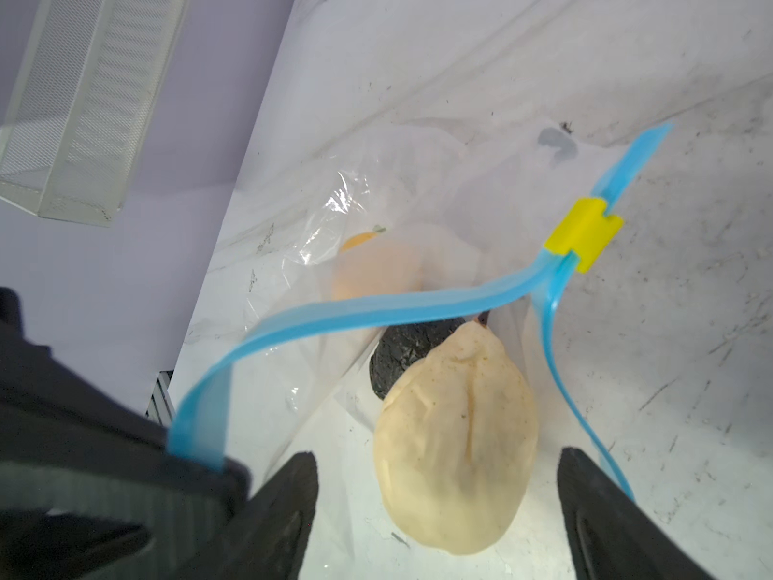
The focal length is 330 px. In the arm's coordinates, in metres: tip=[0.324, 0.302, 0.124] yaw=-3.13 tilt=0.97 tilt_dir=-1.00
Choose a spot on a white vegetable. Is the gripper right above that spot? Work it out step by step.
White vegetable: at (456, 429)
Spot straight below the gripper: (490, 448)
Offset right in the image ~ -0.011 m
Offset up in the image ~ 0.006 m
Image right, in the arm's axes = (cos(yaw), sin(yaw)) = (cos(-3.13), sin(-3.13)) = (-1.000, -0.012)
Image up, in the arm's axes = (-sin(yaw), cos(yaw)) = (0.012, -1.000)
Move = offset right * image right + offset up * image up = -0.011 * (-1.000, -0.012) + 0.006 * (0.012, -1.000) = (0.011, -0.006) m
Target = tip + move = (0.324, 0.302) + (0.011, -0.006) = (0.335, 0.296) m
Distance to move = sqrt(0.011**2 + (-0.006)**2) = 0.013 m
Lined up (within 0.02 m)? 0.013 < 0.02, so yes
